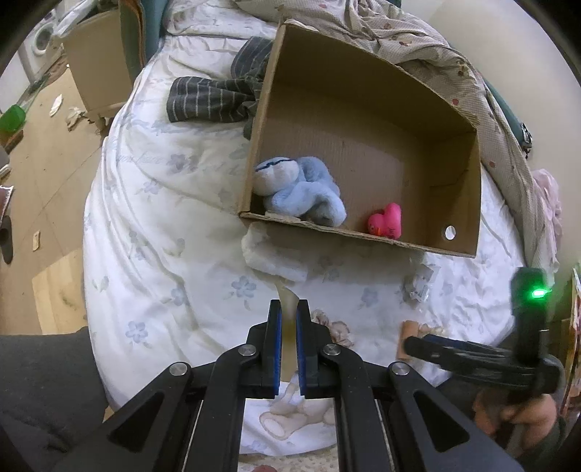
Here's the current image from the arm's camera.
Depth check: which is nearer the camera, point <105, 179> or point <415, 309>?
Answer:
point <105, 179>
Need to know how much deeper point <383, 151> is than point <265, 93>.
Answer:
0.14 m
Between point <424, 324> and point <220, 62>, what's closest to the camera?
Answer:
point <424, 324>
